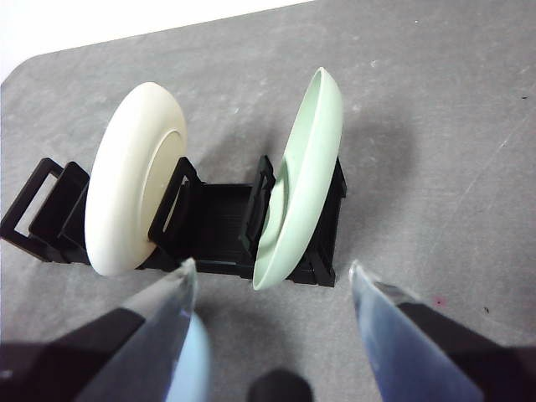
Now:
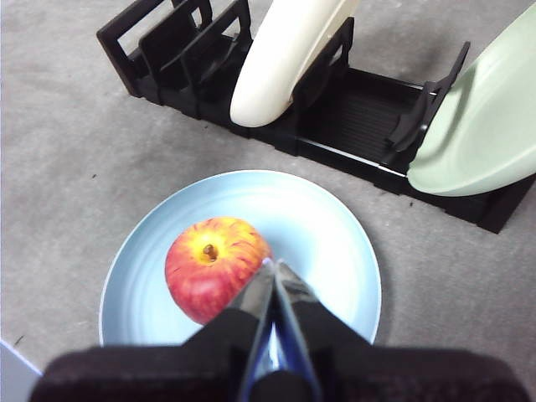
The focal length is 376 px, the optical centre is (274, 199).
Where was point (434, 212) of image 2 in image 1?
[288, 284]
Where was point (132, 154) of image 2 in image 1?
[54, 316]
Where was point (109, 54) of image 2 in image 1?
[11, 243]
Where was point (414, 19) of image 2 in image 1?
[249, 120]
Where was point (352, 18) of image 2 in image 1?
[184, 158]
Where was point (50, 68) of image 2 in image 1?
out of view
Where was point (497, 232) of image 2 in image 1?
[333, 285]
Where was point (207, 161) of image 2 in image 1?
[113, 301]
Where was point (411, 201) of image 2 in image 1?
hidden
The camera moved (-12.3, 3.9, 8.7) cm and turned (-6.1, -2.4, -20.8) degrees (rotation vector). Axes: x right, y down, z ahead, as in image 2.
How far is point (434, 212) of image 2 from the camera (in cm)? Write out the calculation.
Same point in image 1: (288, 284)
Lens distortion: small
With the camera's turn undone = (288, 284) rotated by (6.1, 2.4, 20.8) degrees = (280, 246)
Disparity in x = 280 - 434 = -154 px
Pixels from centre = 280 - 274 = 6 px
Depth = (focal length * move right - pixels from centre * move ahead) / disparity = (376 * (-12.3) - 6 * 8.7) / (-154) = (-4624.8 - 52.2) / (-154) = -4677 / (-154) = 30.4 cm
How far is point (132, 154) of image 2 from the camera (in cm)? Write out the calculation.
Same point in image 1: (54, 316)
Lens distortion: small
With the camera's turn undone = (54, 316) rotated by (6.1, 2.4, 20.8) degrees = (59, 193)
Disparity in x = 59 - 132 = -73 px
Pixels from centre = 59 - 274 = -215 px
Depth = (focal length * move right - pixels from centre * move ahead) / disparity = (376 * (-12.3) - (-215) * 8.7) / (-73) = (-4624.8 - (-1870.5)) / (-73) = -2754.3 / (-73) = 37.7 cm
